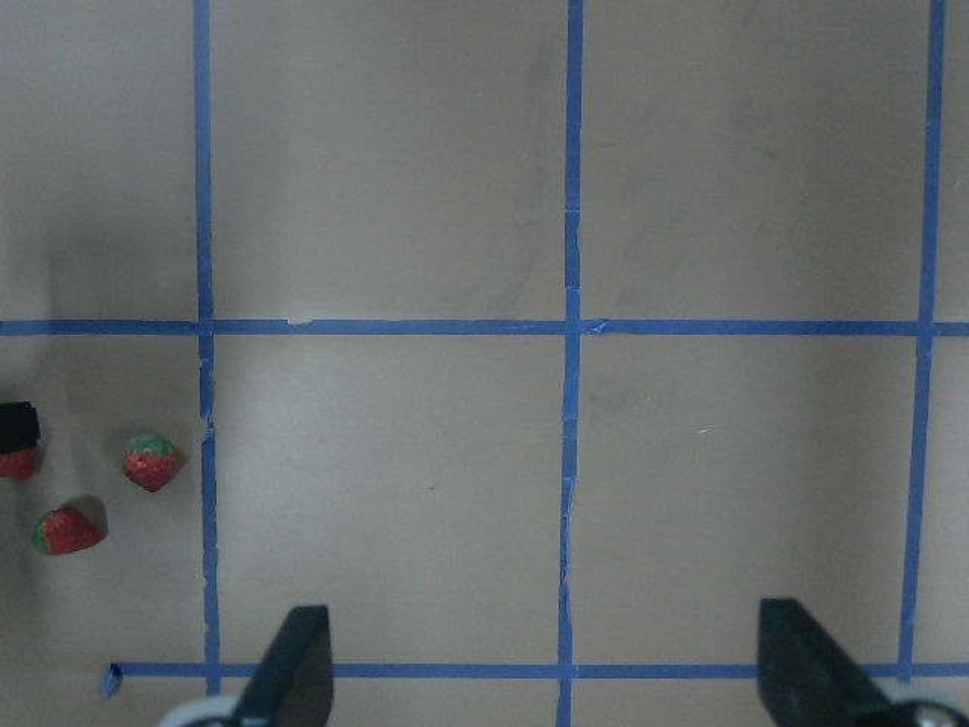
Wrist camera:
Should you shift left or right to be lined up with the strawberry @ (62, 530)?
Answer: Looks like left.
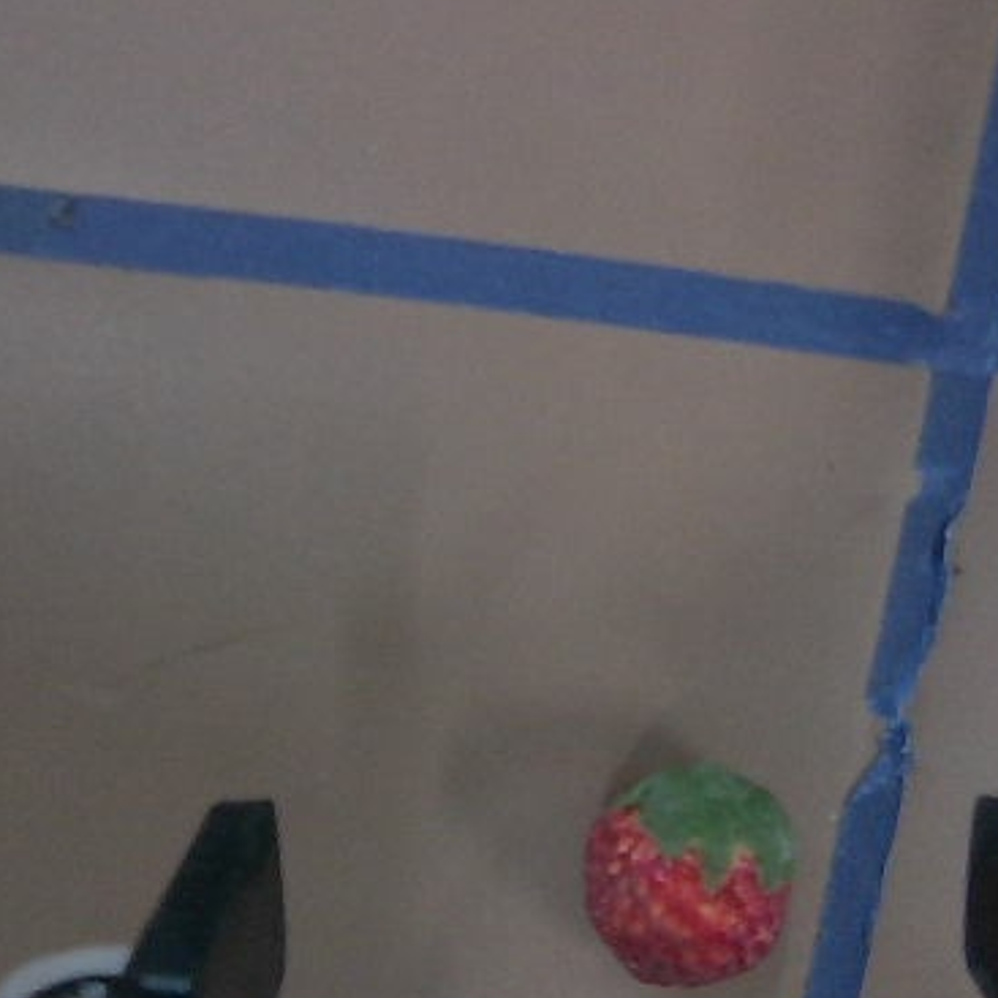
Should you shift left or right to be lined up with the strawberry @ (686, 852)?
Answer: Looks like right.
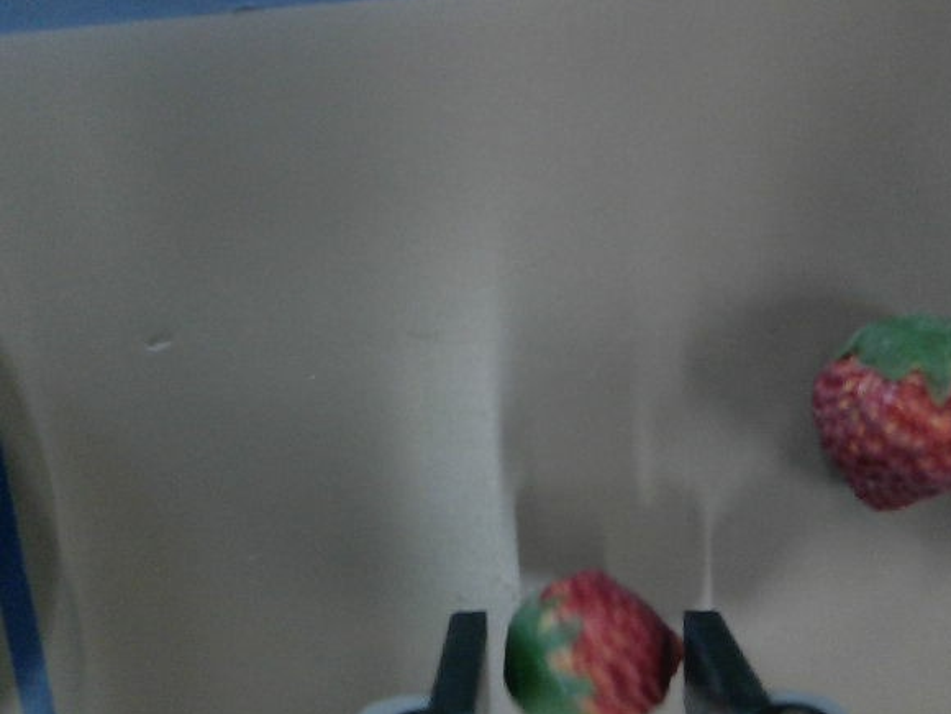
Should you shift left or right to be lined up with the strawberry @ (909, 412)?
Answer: Looks like right.
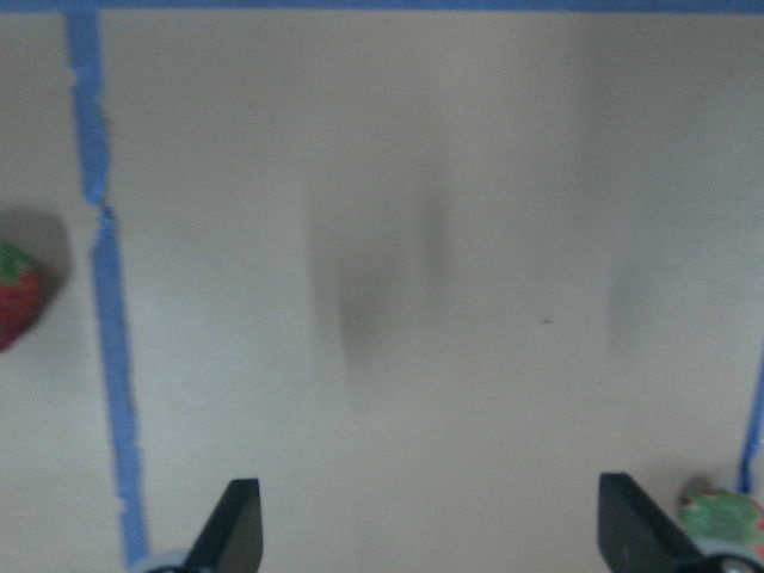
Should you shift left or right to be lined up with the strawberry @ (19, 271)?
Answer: Looks like left.
